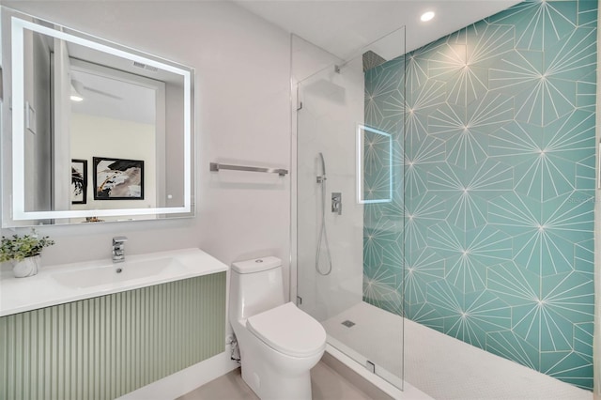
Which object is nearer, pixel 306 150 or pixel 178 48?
pixel 178 48

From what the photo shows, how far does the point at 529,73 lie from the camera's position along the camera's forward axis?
171 centimetres

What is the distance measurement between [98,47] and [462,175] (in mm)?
2504

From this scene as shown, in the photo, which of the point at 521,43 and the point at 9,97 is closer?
the point at 9,97

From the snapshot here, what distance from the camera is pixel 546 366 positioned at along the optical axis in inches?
65.7

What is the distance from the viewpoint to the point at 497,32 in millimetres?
1847

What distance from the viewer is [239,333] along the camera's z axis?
1.59m

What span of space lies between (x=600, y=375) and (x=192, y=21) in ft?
9.60

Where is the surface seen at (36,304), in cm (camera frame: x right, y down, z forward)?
(-90, 36, 86)

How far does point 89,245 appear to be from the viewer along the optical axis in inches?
50.5

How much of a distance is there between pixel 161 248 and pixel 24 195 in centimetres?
62

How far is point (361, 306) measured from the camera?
1.86 meters

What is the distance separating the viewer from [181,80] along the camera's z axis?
60.6 inches

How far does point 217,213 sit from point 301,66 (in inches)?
55.0

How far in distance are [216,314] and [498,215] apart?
79.6 inches

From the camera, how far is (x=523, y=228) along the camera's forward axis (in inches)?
68.6

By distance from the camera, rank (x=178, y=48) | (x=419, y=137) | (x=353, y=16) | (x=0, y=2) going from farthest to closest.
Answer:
1. (x=419, y=137)
2. (x=353, y=16)
3. (x=178, y=48)
4. (x=0, y=2)

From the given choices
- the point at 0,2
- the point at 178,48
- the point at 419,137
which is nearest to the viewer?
the point at 0,2

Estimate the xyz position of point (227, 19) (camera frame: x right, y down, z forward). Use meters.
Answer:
(-0.49, -1.23, 1.72)

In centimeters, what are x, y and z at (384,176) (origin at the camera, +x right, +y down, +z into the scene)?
(56, -15, 168)

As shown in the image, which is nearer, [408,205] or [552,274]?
[552,274]

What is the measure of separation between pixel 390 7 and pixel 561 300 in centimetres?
224

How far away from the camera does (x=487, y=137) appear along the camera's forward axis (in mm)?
1892
